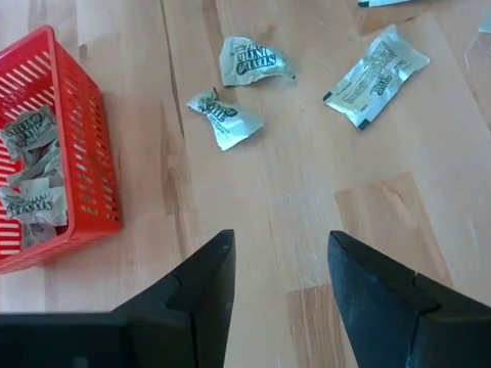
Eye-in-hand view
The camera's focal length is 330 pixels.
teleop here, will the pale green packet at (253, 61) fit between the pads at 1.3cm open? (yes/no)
No.
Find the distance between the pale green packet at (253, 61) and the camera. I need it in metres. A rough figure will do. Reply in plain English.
The pale green packet at (253, 61) is at a depth of 0.22m.
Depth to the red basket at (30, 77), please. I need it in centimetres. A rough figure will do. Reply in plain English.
Along the camera's viewing axis, the red basket at (30, 77) is 25cm out.
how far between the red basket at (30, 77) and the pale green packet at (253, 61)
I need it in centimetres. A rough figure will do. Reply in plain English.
The estimated distance from the pale green packet at (253, 61) to the red basket at (30, 77) is 17cm.
